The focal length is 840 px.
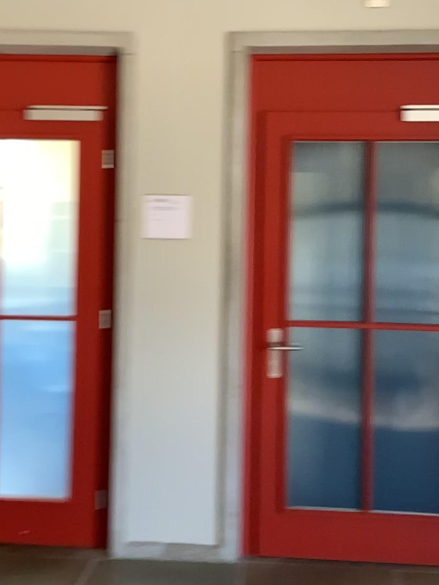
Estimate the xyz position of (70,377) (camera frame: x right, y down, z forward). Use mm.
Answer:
(-724, 410, 4105)

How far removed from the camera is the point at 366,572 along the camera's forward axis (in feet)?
12.7

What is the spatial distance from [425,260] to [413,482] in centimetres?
104

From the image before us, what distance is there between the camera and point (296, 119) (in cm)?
392

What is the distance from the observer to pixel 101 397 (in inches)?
162

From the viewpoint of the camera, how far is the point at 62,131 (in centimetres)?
403

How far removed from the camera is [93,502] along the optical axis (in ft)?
13.6

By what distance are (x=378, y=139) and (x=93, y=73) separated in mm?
1407

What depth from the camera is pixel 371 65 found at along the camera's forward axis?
3864mm

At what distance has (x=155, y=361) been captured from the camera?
4023 millimetres

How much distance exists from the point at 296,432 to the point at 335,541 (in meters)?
0.53

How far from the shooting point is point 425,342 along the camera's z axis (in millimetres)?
3900

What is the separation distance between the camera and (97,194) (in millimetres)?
4041

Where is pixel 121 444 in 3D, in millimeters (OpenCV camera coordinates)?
(-473, 723, 4090)

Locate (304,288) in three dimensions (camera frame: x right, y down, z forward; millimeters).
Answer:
(403, -24, 3977)
